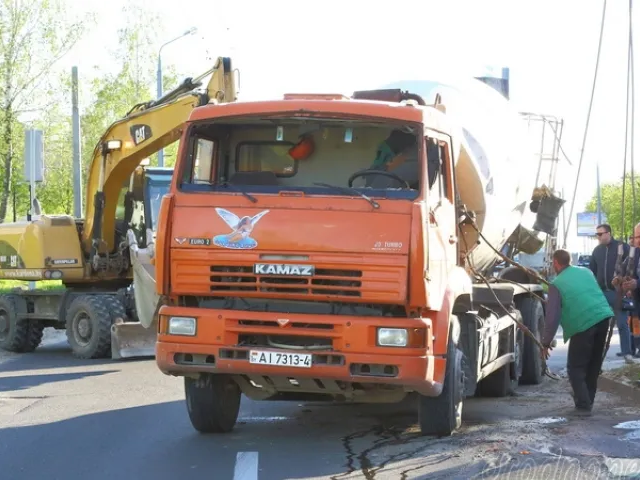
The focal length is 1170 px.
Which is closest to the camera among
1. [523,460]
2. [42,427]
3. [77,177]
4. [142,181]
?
[523,460]

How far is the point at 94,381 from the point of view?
1430 cm

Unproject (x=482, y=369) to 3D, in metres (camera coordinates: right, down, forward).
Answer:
(1.51, 1.21, 10.90)

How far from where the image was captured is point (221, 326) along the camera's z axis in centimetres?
886

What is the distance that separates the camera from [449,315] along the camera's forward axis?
9192 mm

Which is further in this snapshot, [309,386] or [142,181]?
[142,181]

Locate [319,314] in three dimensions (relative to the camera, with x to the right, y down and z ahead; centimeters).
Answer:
(0, 56, 877)

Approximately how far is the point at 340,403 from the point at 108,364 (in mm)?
5338

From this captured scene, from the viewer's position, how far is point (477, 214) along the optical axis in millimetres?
11244

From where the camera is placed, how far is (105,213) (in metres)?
17.8

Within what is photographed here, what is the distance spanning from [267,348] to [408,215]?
57.4 inches

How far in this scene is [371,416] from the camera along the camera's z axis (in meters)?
11.2

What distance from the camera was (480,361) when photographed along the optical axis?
10.7 m

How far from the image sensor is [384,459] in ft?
28.3

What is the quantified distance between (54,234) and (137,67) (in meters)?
27.5

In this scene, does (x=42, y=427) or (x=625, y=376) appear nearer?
(x=42, y=427)

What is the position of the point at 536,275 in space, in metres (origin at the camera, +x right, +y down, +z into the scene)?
(2.64, 0.43, 14.23)

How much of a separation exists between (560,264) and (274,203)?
4.01 m

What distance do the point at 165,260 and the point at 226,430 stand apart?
185 centimetres

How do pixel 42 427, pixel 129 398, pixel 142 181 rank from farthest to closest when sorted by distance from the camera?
1. pixel 142 181
2. pixel 129 398
3. pixel 42 427

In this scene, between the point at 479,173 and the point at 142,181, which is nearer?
the point at 479,173

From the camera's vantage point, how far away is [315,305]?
885 centimetres

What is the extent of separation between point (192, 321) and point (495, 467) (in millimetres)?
2520
